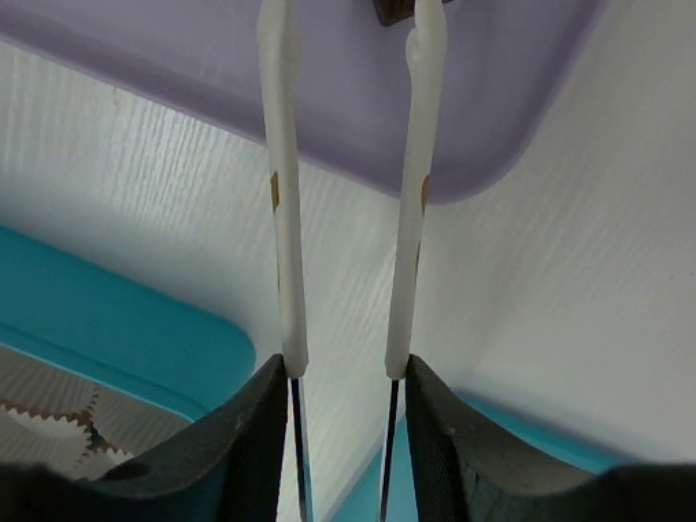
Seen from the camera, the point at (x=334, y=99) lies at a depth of 0.19 meters.
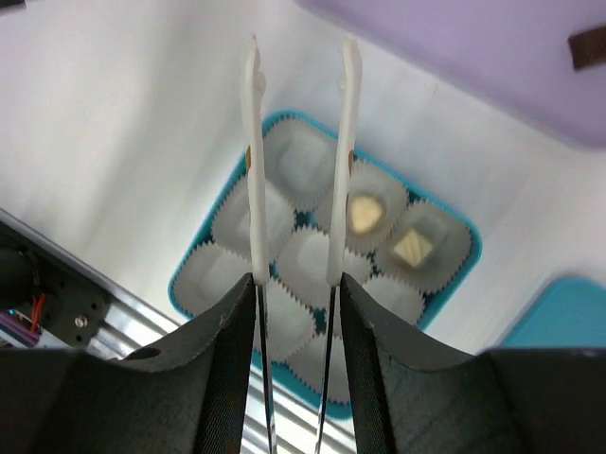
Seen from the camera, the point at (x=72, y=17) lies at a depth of 0.34 meters.
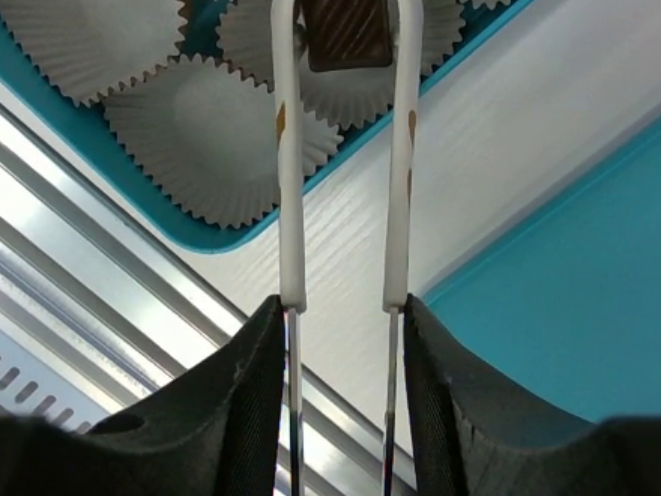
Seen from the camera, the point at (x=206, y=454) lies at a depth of 0.06 meters.
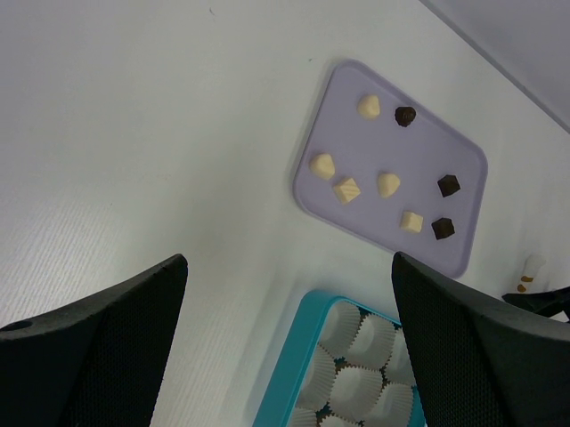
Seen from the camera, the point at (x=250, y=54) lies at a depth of 0.41 meters.
